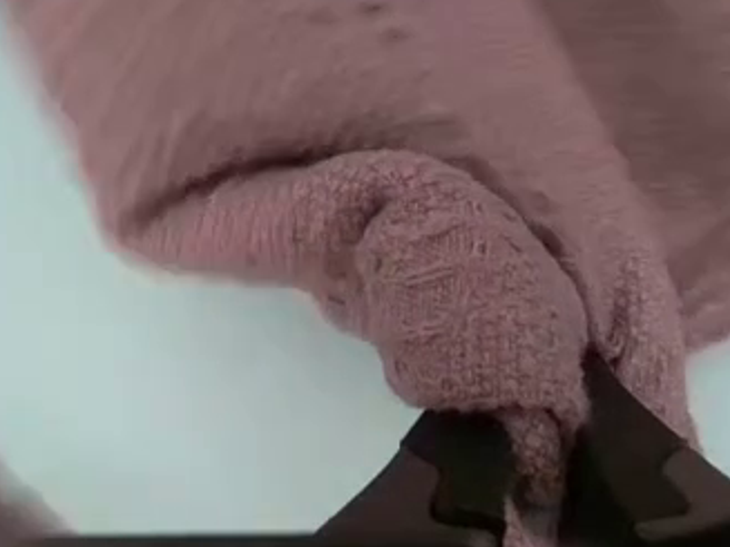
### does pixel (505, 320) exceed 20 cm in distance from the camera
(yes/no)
No.

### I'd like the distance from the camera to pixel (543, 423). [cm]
Looks like 8 cm.

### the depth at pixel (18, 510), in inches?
Estimated at 8 in.

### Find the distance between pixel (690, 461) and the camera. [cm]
Roughly 7 cm.

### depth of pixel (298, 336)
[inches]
Maybe 7 in.

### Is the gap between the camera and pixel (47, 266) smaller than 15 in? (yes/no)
Yes.

